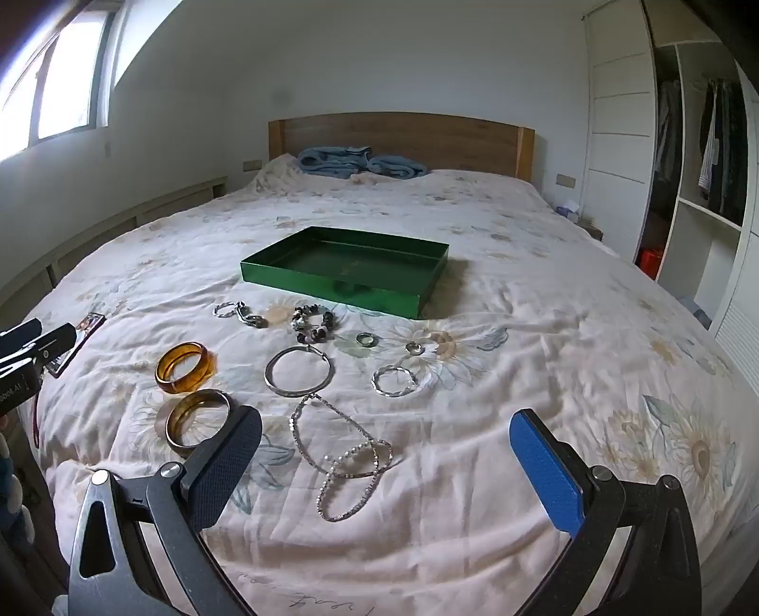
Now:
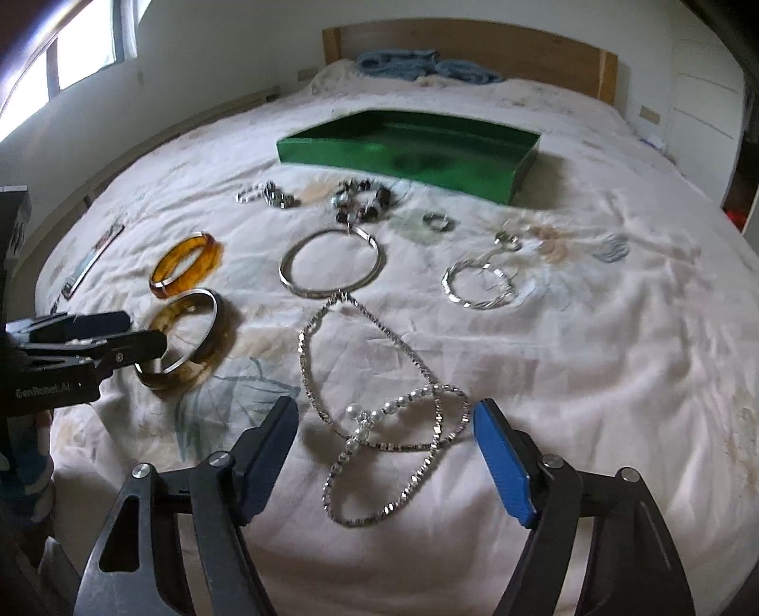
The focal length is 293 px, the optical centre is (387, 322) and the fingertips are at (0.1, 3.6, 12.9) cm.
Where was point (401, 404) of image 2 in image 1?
[354, 452]
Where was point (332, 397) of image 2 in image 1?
[315, 452]
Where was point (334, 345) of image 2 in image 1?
[312, 424]
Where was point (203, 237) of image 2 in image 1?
[196, 346]
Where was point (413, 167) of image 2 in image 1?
[348, 290]
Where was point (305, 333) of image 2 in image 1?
[293, 418]
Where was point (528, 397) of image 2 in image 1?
[429, 442]
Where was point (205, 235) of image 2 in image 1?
[198, 345]
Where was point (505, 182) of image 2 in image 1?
[413, 302]
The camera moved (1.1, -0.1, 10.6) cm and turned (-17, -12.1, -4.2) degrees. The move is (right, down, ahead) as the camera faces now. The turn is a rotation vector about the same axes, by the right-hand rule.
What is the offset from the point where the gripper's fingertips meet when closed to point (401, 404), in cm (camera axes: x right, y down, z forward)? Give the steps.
Same point in image 1: (354, 452)
Lens distortion: too large to triangulate
Depth by eye ≈ 12.1 cm
Right of the camera = (x - centre x) · depth / focal length = (401 - 387) · 12.1 / 293 = 0.6 cm
Down from the camera = (y - centre y) · depth / focal length = (404 - 322) · 12.1 / 293 = 3.4 cm
Offset = (right, down, depth) - fingertips = (0.6, 3.4, 12.1) - (0.1, 3.6, 12.9) = (0.5, -0.2, -0.8) cm
Between the fingers? yes
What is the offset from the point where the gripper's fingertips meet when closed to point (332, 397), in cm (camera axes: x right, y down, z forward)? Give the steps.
Same point in image 1: (315, 452)
Lens distortion: too large to triangulate
Depth by eye ≈ 12.6 cm
Right of the camera = (x - centre x) · depth / focal length = (332 - 387) · 12.6 / 293 = -2.4 cm
Down from the camera = (y - centre y) · depth / focal length = (397 - 322) · 12.6 / 293 = 3.2 cm
Offset = (right, down, depth) - fingertips = (-2.4, 3.2, 12.6) - (0.1, 3.6, 12.9) = (-2.5, -0.4, -0.3) cm
Between the fingers? maybe
